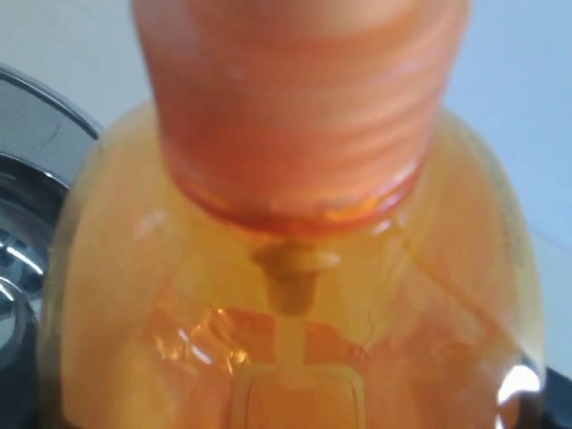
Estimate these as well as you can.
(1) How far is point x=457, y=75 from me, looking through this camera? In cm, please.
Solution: Close to 39.4cm.
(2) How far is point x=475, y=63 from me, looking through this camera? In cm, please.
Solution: Close to 38.0cm.
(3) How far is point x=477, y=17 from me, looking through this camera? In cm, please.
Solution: Close to 35.0cm.
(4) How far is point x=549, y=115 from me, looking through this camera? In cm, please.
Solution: Close to 39.2cm.
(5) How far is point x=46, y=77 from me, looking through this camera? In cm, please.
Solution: Close to 30.7cm.
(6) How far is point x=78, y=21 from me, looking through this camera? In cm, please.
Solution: Close to 34.9cm.
